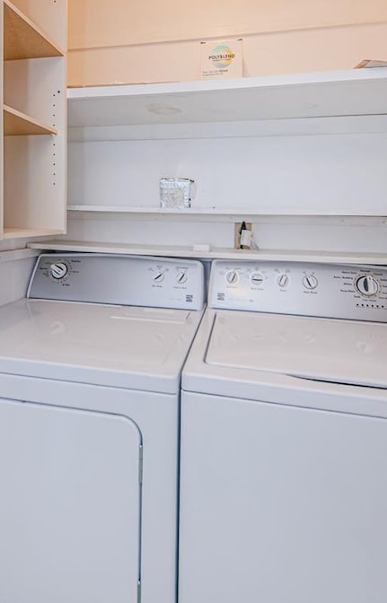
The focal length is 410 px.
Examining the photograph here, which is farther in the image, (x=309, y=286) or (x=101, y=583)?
(x=309, y=286)

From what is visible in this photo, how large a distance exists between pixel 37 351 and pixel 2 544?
53 centimetres

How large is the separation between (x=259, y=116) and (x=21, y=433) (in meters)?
1.59

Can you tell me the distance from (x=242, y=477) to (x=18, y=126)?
54.0 inches

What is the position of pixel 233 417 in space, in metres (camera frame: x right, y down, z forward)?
(0.09, 0.27, 1.03)

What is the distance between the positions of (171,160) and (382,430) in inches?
60.2

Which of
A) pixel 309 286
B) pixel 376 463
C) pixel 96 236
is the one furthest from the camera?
pixel 96 236

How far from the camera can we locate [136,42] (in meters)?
1.98

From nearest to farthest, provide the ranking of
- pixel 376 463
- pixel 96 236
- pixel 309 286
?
pixel 376 463 < pixel 309 286 < pixel 96 236

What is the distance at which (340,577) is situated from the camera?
3.39ft

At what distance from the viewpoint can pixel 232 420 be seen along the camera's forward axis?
3.37 ft

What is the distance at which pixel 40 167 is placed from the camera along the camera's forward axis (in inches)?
62.5

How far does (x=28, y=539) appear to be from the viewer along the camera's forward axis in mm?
1154

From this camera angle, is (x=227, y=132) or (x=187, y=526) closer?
(x=187, y=526)

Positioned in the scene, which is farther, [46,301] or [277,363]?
[46,301]

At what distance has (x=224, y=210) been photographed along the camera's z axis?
1727 mm

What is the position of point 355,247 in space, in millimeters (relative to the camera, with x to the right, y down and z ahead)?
(737, -261, 1948)

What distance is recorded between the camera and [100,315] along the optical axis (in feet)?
5.42

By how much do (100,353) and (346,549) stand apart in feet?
2.45

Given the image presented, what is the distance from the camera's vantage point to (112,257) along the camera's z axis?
189 cm

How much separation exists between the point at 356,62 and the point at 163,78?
909 mm

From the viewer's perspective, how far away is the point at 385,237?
6.32 feet

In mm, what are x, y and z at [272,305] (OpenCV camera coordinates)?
(326, 8, 1779)
